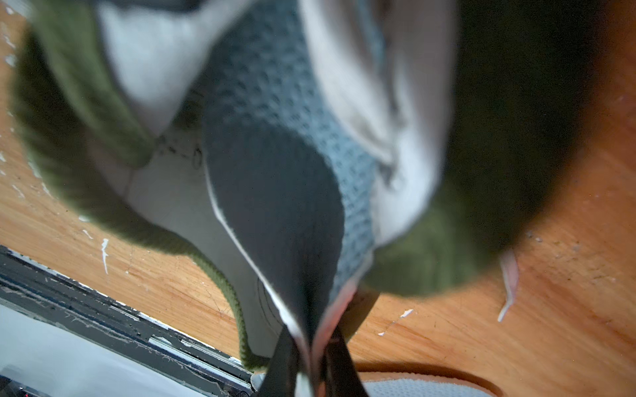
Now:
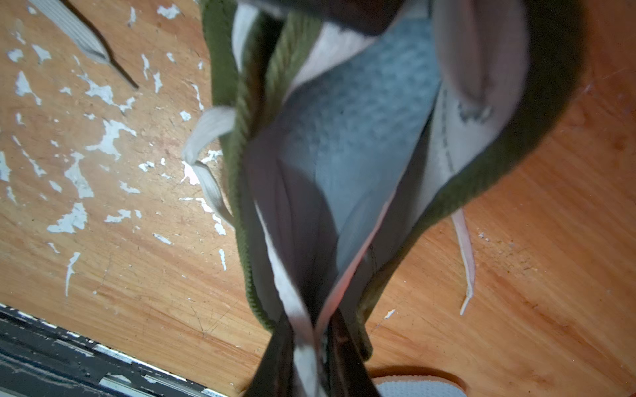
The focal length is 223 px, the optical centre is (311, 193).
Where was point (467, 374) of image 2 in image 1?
[505, 382]
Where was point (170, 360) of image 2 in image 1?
[197, 332]
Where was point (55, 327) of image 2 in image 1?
[106, 296]
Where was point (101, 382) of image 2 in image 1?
[150, 341]
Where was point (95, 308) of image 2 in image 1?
[130, 284]
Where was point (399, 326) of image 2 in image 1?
[419, 326]
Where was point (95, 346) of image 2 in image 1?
[139, 314]
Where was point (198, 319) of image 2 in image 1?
[214, 300]
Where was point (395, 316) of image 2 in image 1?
[414, 315]
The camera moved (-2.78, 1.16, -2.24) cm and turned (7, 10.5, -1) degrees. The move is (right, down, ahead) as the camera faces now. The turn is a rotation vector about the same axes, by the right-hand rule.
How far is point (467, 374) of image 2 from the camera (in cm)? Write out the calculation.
In image 1: (505, 382)
Lens distortion: small, but non-square pixels can throw off triangulation
Depth by eye ≈ 22.6 cm
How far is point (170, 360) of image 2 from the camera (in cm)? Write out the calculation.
In image 1: (197, 332)
Lens distortion: small, but non-square pixels can throw off triangulation
Depth by eye ≈ 22.0 cm
